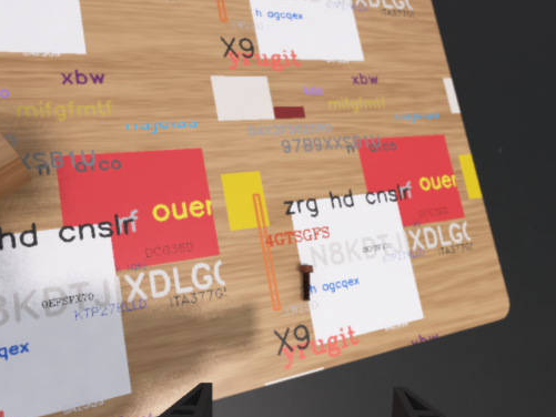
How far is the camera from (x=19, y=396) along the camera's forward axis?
24.1 centimetres

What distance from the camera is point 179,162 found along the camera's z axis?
0.995ft

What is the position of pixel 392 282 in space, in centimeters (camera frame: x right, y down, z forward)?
(8.9, 5.7, 34.2)

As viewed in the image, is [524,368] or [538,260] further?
[538,260]

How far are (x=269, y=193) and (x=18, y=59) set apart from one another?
182 millimetres

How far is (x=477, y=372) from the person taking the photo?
0.353 metres

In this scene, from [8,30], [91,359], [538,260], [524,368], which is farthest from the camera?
[538,260]

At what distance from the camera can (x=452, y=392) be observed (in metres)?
0.340

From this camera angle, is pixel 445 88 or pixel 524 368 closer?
pixel 524 368

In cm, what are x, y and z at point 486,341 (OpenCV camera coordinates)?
(17.3, 11.0, 36.3)

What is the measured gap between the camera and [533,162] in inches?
16.96

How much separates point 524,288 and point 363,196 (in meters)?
0.176

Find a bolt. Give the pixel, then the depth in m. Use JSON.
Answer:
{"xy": [306, 280], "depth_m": 0.309}

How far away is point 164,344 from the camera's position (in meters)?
0.273

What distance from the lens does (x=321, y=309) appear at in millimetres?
315

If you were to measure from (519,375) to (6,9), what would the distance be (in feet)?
1.535

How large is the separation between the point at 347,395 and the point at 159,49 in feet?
0.915

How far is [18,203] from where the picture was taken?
0.861ft
